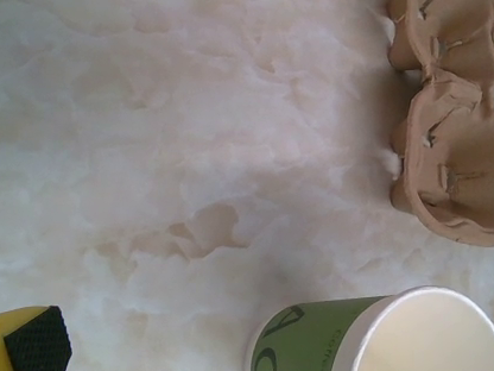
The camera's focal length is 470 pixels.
Question: Would a person facing the camera need to reach to their right to get the likely crushable paper cup?
Answer: no

Question: When packing items in order from the camera's right side to its left side, would the gripper be packed before the likely crushable paper cup?
Answer: no

